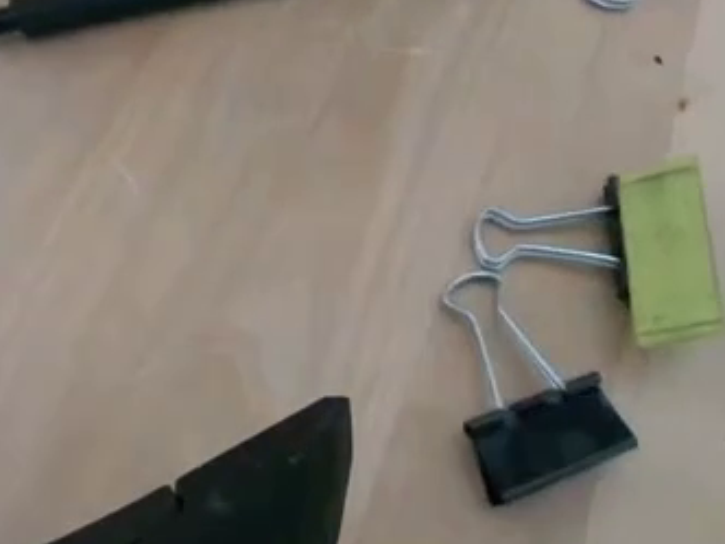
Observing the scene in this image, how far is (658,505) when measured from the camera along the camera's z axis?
150mm

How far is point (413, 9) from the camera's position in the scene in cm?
20.9

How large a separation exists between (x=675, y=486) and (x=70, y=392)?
0.136 meters

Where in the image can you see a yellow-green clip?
(673,250)

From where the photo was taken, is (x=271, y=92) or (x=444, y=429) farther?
(x=271, y=92)

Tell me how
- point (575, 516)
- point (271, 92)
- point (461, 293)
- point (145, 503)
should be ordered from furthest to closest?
1. point (271, 92)
2. point (461, 293)
3. point (575, 516)
4. point (145, 503)

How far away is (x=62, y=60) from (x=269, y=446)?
150 mm

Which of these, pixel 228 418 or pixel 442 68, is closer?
pixel 228 418

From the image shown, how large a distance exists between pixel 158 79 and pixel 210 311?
6.7 centimetres

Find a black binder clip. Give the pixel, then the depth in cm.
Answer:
[547,440], 14.7 cm

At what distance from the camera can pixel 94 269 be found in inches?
6.87

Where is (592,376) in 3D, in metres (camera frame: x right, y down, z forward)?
(0.052, 0.024, 0.152)

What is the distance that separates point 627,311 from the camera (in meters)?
0.170

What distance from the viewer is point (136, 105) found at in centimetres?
19.4

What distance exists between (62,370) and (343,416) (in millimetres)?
87

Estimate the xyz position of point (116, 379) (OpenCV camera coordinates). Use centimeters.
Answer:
(-5.2, 2.4, 16.4)

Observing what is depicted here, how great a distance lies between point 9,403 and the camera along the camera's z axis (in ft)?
0.530

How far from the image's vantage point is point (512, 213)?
182 mm

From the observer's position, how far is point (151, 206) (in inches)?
7.15
